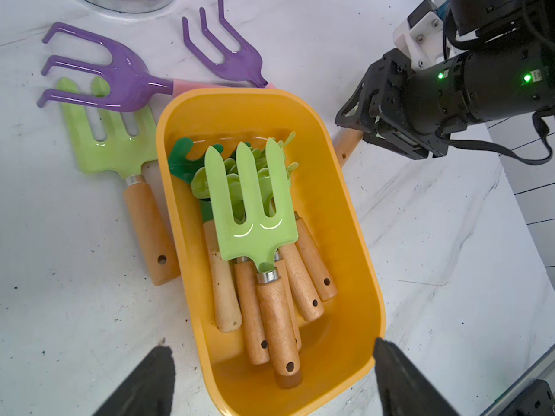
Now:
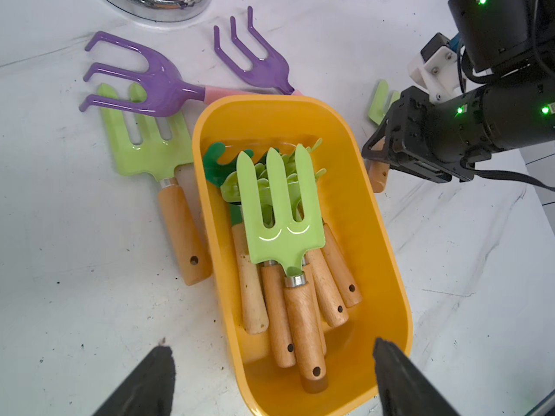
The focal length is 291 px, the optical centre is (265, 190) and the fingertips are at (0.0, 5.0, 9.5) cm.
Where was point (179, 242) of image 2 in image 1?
[146, 241]
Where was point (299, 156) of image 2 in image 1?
[270, 150]
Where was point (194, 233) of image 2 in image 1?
[162, 231]
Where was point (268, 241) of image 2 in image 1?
[240, 237]
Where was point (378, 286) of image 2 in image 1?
[353, 279]
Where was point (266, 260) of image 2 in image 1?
[238, 256]
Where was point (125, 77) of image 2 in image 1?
[87, 71]
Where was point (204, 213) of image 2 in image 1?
[169, 210]
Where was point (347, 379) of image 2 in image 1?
[322, 372]
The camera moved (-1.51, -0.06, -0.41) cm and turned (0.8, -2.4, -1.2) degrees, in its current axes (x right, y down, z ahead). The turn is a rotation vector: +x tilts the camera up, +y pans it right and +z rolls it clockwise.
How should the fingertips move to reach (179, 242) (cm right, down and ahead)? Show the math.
In image 1: (146, 241)
Lens distortion: small
Corrected for the turn = (146, 241) rotated by (-0.8, 2.4, 1.2) degrees = (159, 242)
Shift in x = 159 - 179 = -20 px
Pixels from centre = 159 - 265 = -106 px
Depth = (focal length * move right - pixels from centre * move ahead) / shift = (291 * (-1.51) - (-106) * (-0.41)) / (-20) = (-439.41 - 43.46) / (-20) = -482.87 / (-20) = 24.1 cm
Right of the camera: about -7.2 cm
Down from the camera: about 4.1 cm
From the fingertips = (right, down, depth) - fingertips = (-7.2, 4.1, 24.1) - (0.0, 5.0, 9.5) = (-7.2, -0.9, 14.6) cm
Between the fingers? no
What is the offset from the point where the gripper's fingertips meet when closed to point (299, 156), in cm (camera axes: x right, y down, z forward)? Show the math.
In image 1: (270, 150)
Lens distortion: small
Corrected for the turn = (270, 150) rotated by (-0.8, 2.4, 1.2) degrees = (283, 154)
Shift in x = 283 - 299 = -16 px
Pixels from centre = 283 - 265 = 18 px
Depth = (focal length * move right - pixels from centre * move ahead) / shift = (291 * (-1.51) - 18 * (-0.41)) / (-16) = (-439.41 - (-7.38)) / (-16) = -432.03 / (-16) = 27.0 cm
Right of the camera: about 3.1 cm
Down from the camera: about -2.9 cm
From the fingertips = (right, down, depth) - fingertips = (3.1, -2.9, 27.0) - (0.0, 5.0, 9.5) = (3.1, -7.9, 17.5) cm
Between the fingers? no
